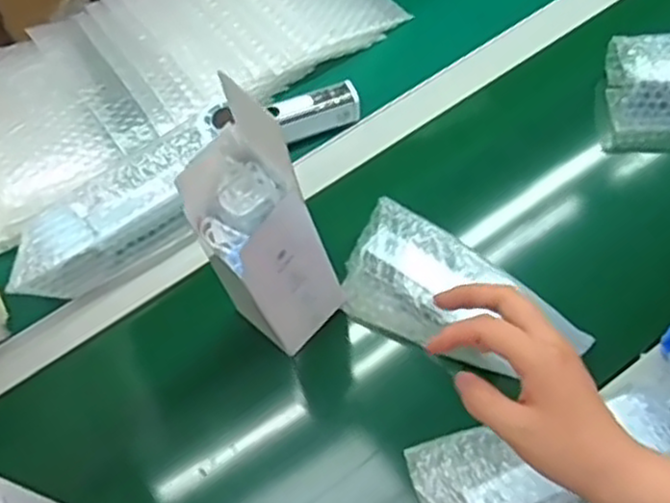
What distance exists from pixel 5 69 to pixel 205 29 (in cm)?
21.0

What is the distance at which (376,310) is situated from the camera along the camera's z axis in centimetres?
64.6

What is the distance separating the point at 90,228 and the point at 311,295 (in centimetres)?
21.1

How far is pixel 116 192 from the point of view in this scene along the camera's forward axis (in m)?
0.67

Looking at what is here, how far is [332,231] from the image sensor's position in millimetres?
1259

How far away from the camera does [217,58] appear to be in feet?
2.46

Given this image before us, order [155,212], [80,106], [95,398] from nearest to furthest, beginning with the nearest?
[155,212] < [80,106] < [95,398]

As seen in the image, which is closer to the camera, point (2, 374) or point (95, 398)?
point (2, 374)

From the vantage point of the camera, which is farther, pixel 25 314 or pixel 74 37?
pixel 74 37

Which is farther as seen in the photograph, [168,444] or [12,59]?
[168,444]

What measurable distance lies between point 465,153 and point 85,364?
67.1 cm

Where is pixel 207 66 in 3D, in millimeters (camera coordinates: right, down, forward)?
(-126, -184, 747)

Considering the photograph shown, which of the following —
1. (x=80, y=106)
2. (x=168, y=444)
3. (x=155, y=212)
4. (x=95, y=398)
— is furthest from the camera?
(x=168, y=444)

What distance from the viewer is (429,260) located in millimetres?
624

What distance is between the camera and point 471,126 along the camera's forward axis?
119.1 cm

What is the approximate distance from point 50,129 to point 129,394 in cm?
35.8

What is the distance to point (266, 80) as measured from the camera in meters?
0.75

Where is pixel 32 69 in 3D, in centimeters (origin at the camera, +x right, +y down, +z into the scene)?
(-31.0, -18.6, 78.3)

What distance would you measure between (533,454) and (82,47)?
2.127 feet

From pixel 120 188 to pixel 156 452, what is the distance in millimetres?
432

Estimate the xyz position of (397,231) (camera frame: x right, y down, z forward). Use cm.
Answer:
(5.4, -1.7, 64.2)

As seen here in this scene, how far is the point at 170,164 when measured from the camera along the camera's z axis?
26.44 inches

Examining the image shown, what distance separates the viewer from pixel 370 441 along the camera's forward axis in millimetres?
787
